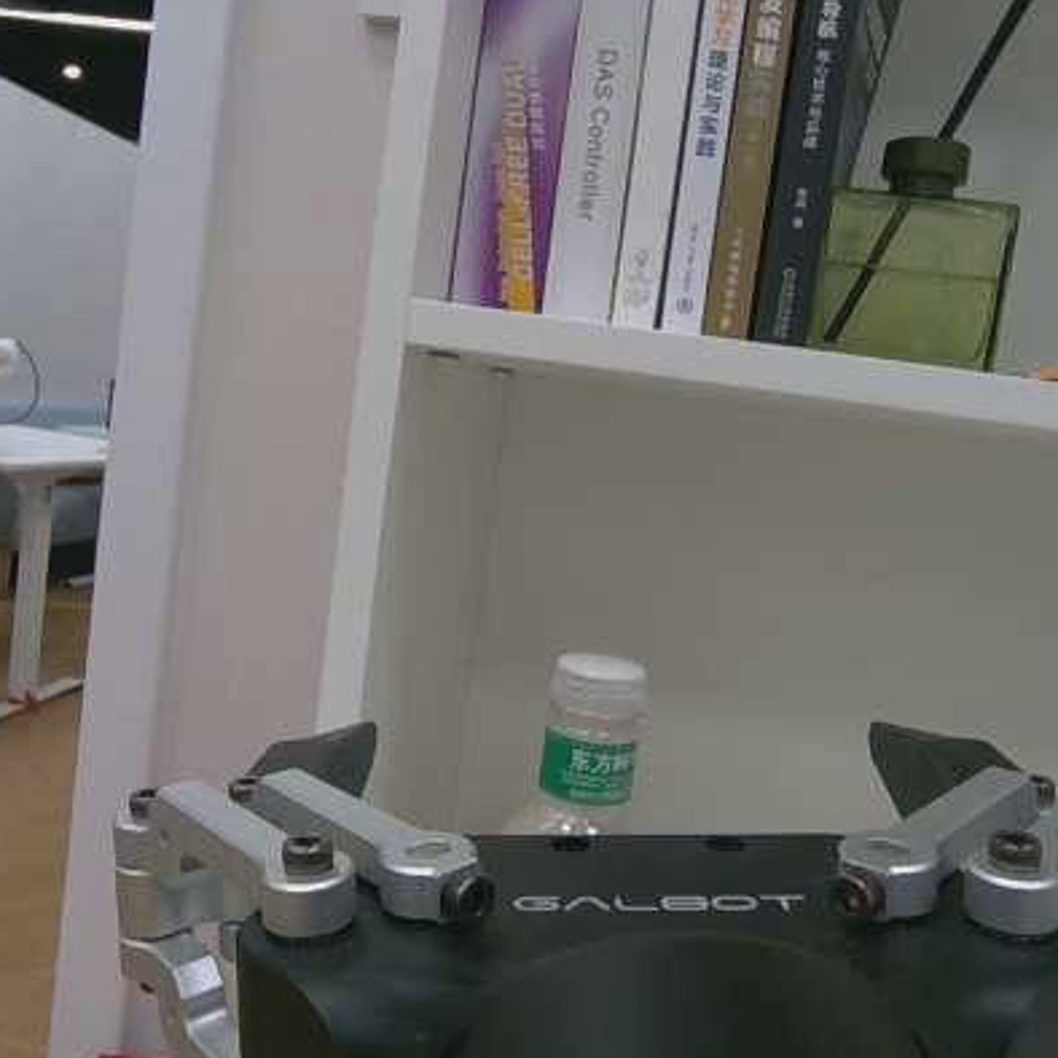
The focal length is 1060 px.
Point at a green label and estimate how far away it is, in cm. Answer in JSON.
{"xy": [581, 769], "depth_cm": 44.0}
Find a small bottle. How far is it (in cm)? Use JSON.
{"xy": [600, 694], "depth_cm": 44.1}
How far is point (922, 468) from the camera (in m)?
0.630
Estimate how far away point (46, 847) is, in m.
2.172
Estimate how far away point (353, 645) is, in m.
0.429
